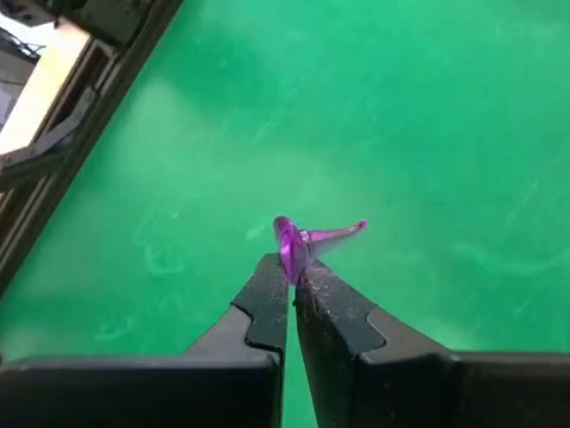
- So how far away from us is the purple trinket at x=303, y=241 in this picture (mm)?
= 98
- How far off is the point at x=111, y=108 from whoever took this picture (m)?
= 0.354
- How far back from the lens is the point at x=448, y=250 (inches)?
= 7.8
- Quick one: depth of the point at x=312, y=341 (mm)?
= 85
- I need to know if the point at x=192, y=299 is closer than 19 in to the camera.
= Yes.
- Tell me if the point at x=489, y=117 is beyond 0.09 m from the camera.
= Yes.
